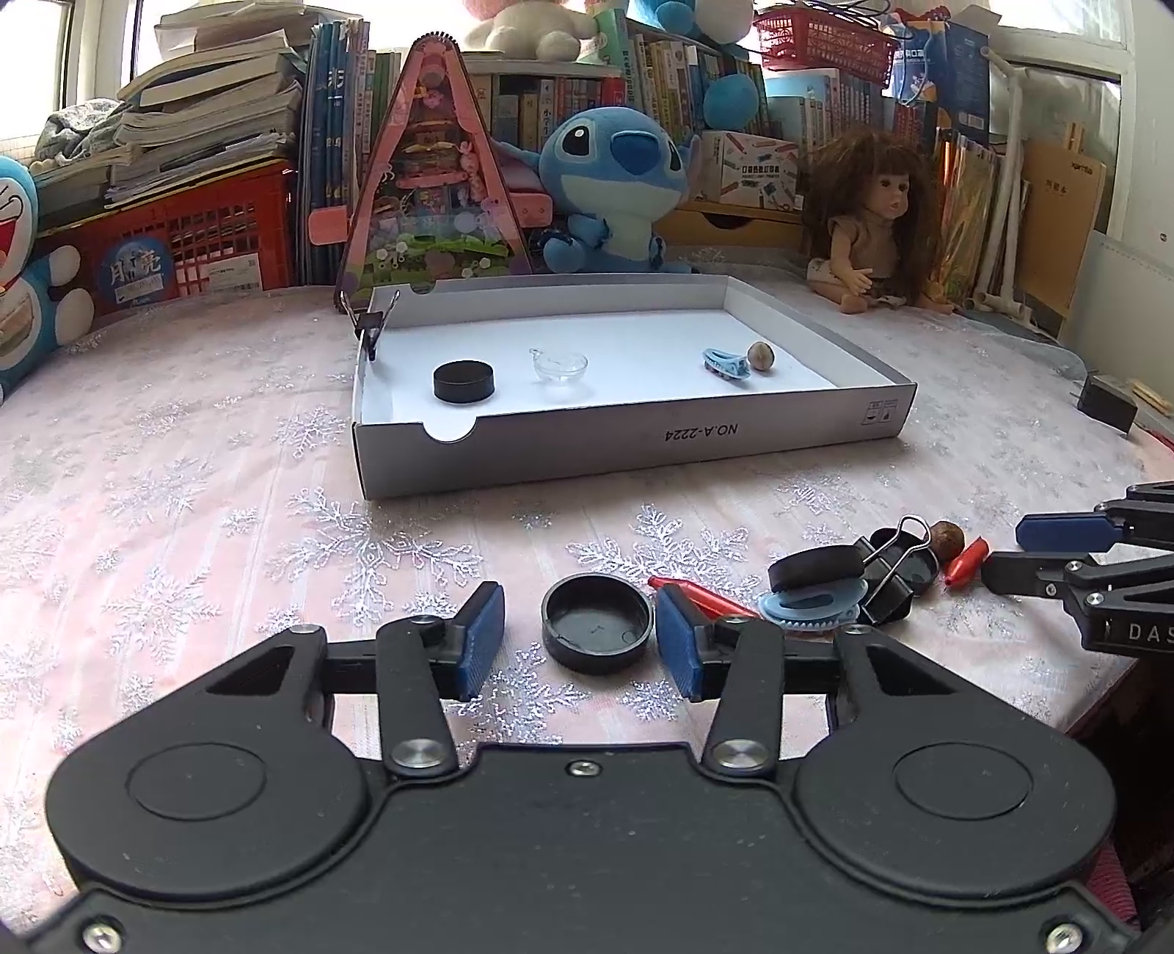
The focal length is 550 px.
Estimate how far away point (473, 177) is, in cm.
42.9
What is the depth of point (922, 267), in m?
0.566
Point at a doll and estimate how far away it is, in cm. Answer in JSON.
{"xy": [870, 210], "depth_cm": 54.4}
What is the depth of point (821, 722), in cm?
13.4
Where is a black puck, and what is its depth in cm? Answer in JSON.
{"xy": [458, 382], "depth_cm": 28.1}
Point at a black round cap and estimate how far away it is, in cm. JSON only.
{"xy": [596, 621], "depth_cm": 16.2}
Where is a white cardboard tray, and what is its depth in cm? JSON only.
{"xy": [646, 405], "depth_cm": 22.2}
